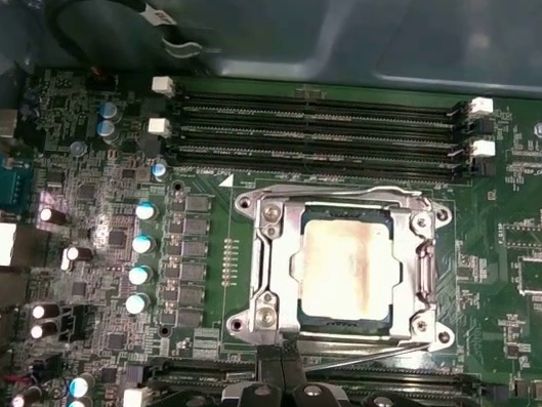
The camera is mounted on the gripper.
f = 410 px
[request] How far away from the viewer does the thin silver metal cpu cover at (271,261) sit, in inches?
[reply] 7.2 inches
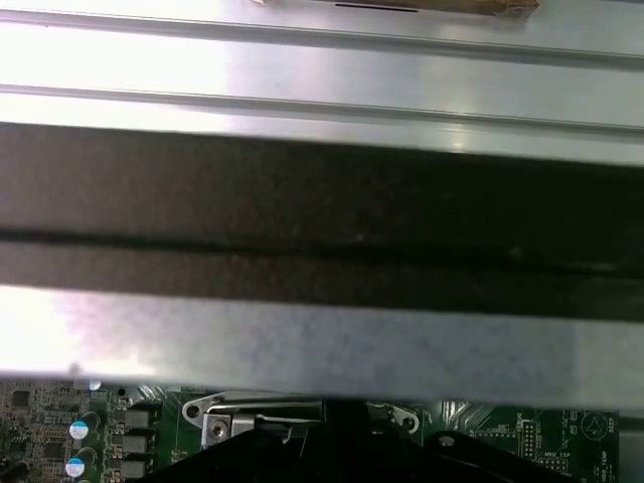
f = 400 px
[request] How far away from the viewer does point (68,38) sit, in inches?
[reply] 8.0 inches
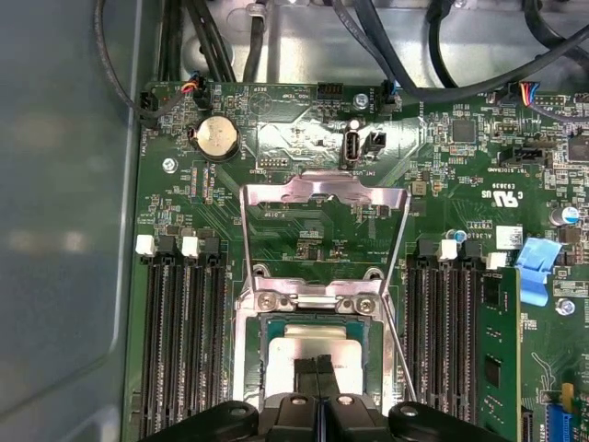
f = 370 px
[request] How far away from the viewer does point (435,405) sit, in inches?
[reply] 6.6 inches
